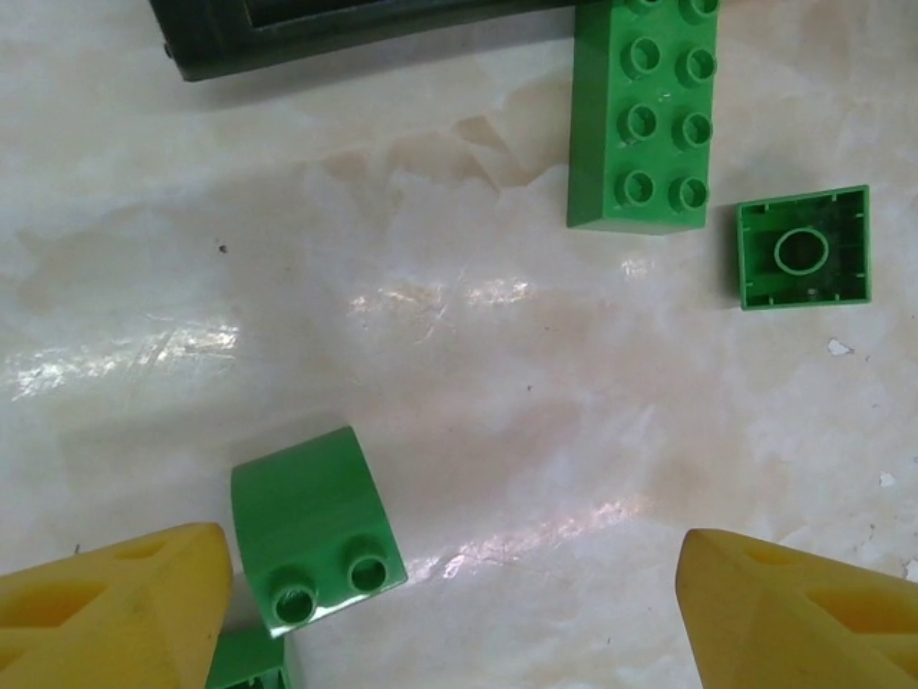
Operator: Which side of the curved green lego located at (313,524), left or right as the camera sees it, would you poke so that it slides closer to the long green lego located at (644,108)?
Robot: left
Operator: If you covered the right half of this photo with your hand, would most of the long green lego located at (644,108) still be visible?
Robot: no
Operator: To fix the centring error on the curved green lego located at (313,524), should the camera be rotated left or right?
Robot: left
